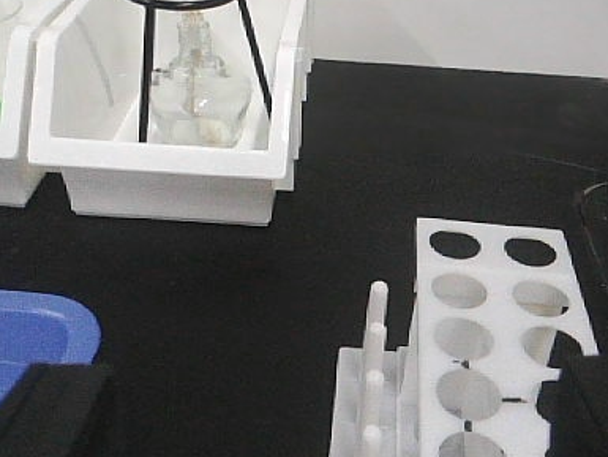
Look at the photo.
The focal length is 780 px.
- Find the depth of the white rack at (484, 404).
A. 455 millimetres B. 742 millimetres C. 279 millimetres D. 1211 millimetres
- C.
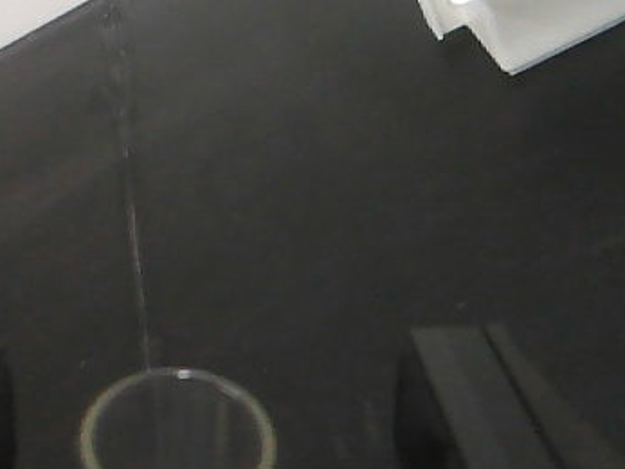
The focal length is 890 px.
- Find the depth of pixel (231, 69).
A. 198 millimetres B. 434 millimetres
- B.
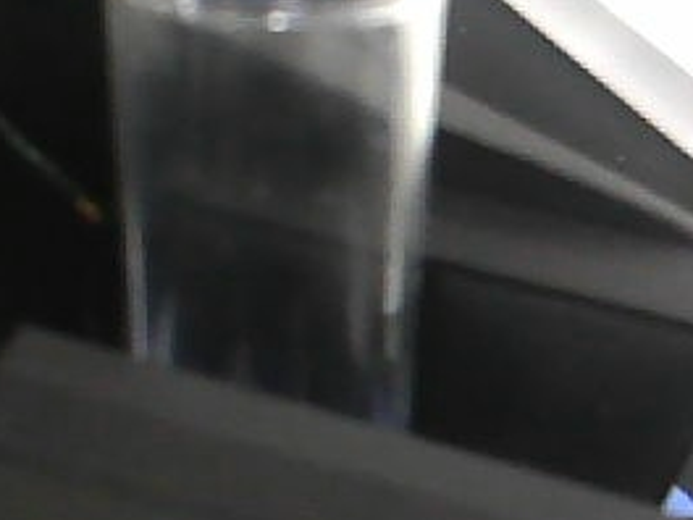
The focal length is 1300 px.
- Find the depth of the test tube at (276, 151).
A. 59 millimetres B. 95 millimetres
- B.
